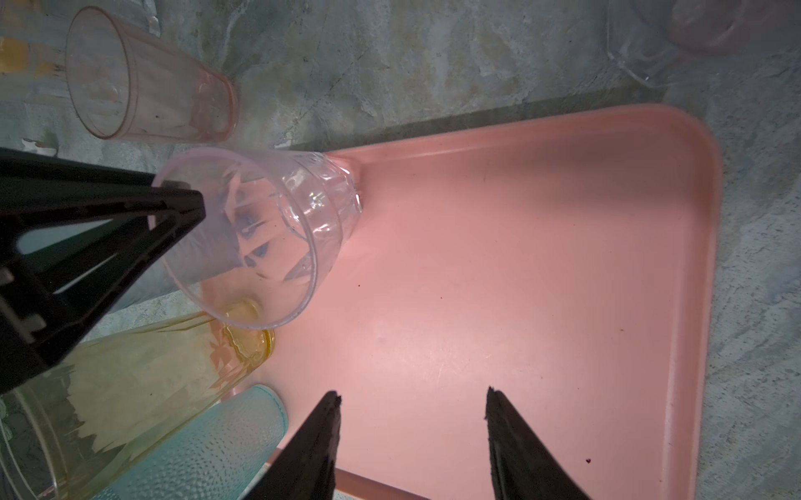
### How far left or right should I steer the arm to line up with the salmon-pink tray at <521, 273>, in centimetres? Reply in plain English.
Estimate: 7.0 cm right.

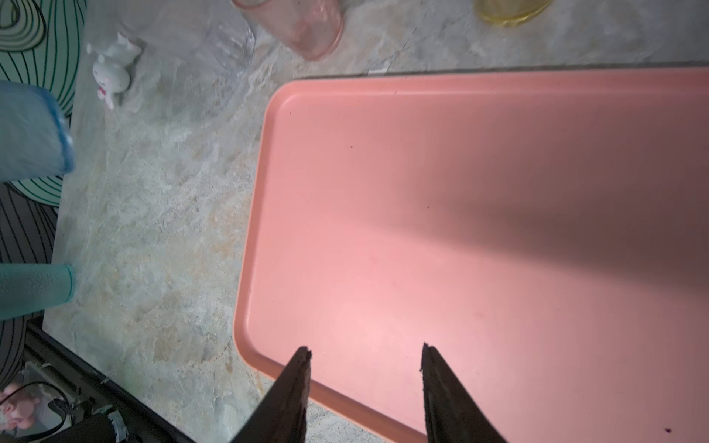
### How far left or right should I steer the arm to line up with the salmon-pink tray at <478, 214>, in centimetres? Reply in plain English.
Estimate: 8.8 cm right.

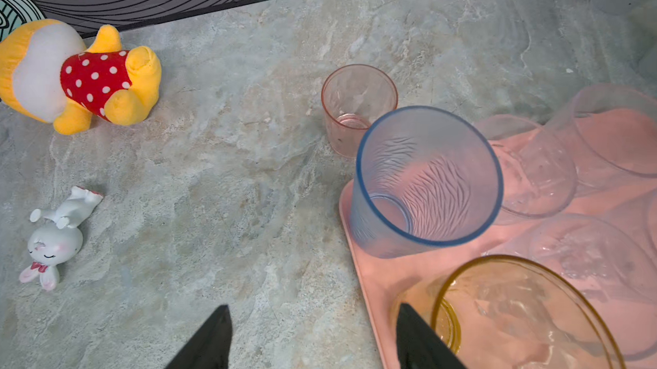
### How far left or right should I steer the arm to line up with the salmon-pink tray at <386, 276>, in centimetres? Reply in plain English.
Estimate: 7.4 cm right.

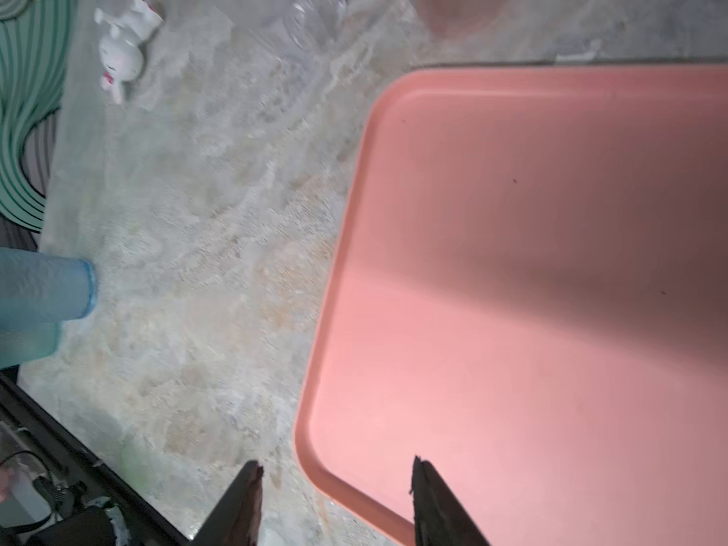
### How far left or right should I steer the arm to line up with the salmon-pink tray at <555, 338>, in centimetres? Reply in plain English.
Estimate: 12.1 cm right.

